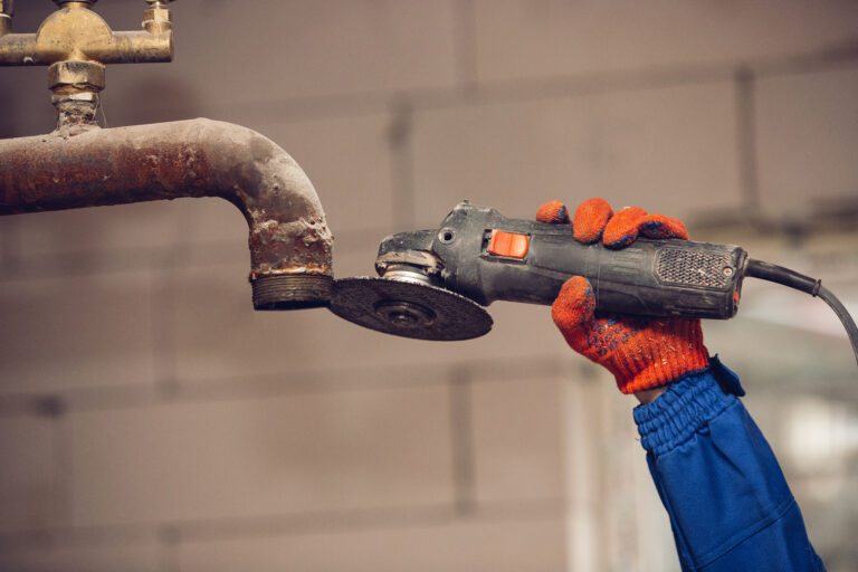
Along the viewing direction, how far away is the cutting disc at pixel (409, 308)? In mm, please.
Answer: 997
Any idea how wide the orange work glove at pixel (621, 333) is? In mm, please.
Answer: 121
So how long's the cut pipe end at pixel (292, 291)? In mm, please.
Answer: 57
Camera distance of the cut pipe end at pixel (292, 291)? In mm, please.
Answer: 990
